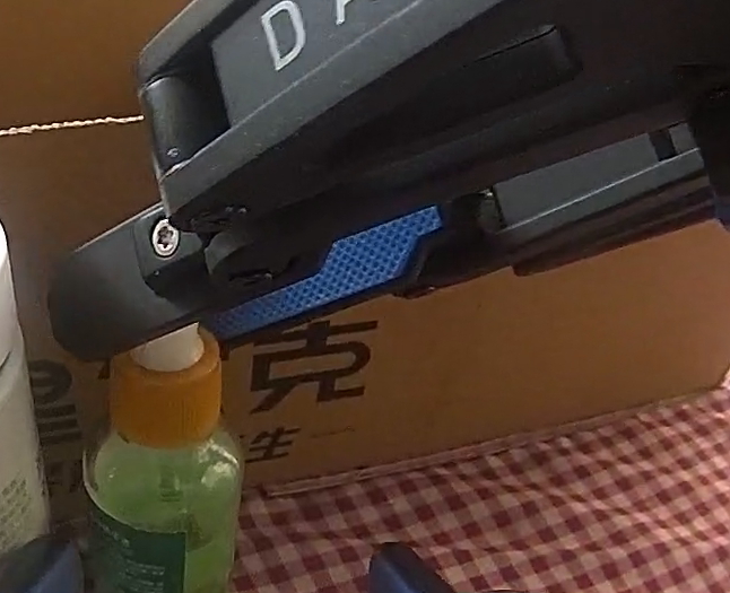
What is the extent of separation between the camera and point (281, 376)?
0.642 ft

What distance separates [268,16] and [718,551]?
0.210 meters

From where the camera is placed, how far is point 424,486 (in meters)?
0.225

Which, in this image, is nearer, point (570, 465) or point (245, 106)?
point (245, 106)

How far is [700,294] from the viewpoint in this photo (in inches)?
9.61

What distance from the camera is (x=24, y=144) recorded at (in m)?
0.138

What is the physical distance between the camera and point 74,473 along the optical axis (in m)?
0.188

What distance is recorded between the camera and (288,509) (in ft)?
0.697

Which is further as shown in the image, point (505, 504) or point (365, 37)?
point (505, 504)

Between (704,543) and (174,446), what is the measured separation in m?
0.161

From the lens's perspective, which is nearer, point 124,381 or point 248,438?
point 124,381

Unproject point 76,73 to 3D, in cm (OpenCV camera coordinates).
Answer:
(-11.8, -9.5, 33.3)

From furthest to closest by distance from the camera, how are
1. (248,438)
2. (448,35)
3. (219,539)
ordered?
(248,438) > (219,539) > (448,35)

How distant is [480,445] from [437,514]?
31 millimetres

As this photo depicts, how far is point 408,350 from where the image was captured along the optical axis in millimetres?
207

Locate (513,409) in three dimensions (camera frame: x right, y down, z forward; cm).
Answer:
(4.3, 3.2, 23.9)

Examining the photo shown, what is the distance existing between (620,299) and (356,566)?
3.99 inches

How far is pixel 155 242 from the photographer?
101mm

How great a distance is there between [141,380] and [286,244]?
0.052 meters

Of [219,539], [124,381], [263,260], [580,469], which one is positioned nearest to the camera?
[263,260]

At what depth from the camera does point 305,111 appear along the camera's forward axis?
6.3cm

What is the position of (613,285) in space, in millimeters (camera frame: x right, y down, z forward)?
(68, -4, 224)
